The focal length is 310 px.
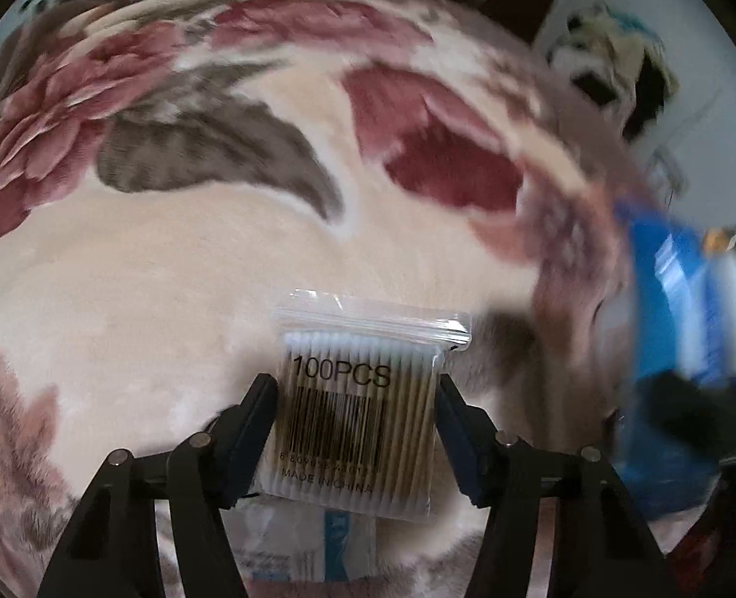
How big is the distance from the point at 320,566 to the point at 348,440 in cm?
8.4

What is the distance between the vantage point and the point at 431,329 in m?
0.120

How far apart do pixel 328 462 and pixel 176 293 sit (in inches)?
4.95

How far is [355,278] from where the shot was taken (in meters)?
0.177

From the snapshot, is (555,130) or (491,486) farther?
(555,130)

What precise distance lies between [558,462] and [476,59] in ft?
1.803

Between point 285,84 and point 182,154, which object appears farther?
point 285,84

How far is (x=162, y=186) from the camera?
19.5 cm

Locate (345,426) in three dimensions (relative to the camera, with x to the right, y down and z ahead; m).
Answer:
(-0.008, 0.046, 0.105)

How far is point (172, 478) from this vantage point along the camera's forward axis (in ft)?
0.175

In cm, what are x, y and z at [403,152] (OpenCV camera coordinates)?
(3.0, -12.3, 23.5)

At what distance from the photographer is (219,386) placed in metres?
0.145

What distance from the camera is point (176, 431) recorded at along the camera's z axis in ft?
0.433

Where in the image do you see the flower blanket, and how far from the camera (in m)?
(161,270), 0.152 m

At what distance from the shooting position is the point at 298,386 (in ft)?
0.362

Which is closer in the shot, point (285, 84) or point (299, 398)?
point (299, 398)

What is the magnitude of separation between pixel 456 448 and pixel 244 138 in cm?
26.1

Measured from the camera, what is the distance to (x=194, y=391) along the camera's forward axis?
0.462 feet
